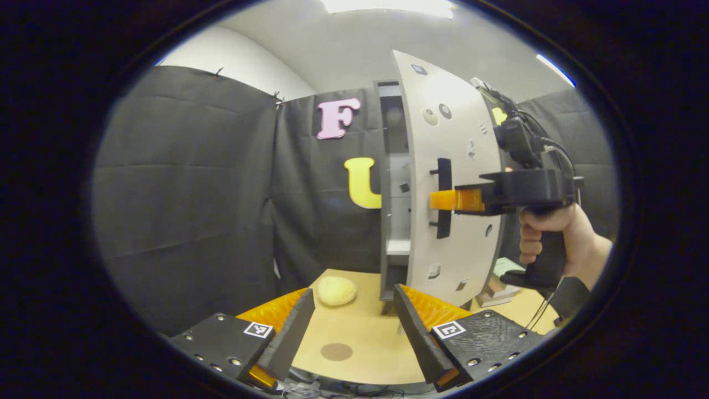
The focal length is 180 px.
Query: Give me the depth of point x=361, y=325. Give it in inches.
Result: That's 20.4 in.
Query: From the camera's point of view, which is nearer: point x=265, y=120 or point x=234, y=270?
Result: Point x=234, y=270, I think.
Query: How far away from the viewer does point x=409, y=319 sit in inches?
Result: It's 3.6 in away.
